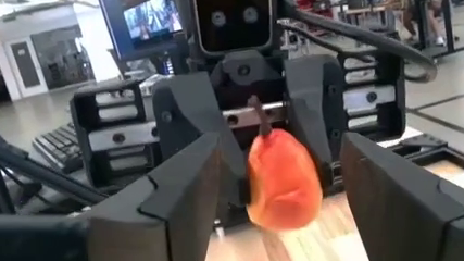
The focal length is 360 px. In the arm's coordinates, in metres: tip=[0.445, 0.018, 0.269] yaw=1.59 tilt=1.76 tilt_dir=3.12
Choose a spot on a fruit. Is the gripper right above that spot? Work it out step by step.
Fruit: pixel (279, 177)
Going straight down, the gripper lands at: (288, 173)
Gap right in the image: about -0.003 m
Gap up in the image: about 0.000 m
Image right, in the arm's axes = (cos(yaw), sin(yaw)) = (cos(1.59), sin(1.59)) = (-0.019, 1.000)
Image up, in the arm's axes = (-sin(yaw), cos(yaw)) = (-1.000, -0.019)
Move = gap right * image right + gap up * image up = -0.003 * (-0.019, 1.000) + 0.000 * (-1.000, -0.019) = (0.000, -0.003) m
New position = tip + move = (0.445, 0.018) + (0.000, -0.003) = (0.445, 0.015) m
Length of the move = sqrt(0.000^2 + (-0.003)^2) = 0.003 m
Lined up (within 0.02 m)? 0.003 < 0.02, so yes
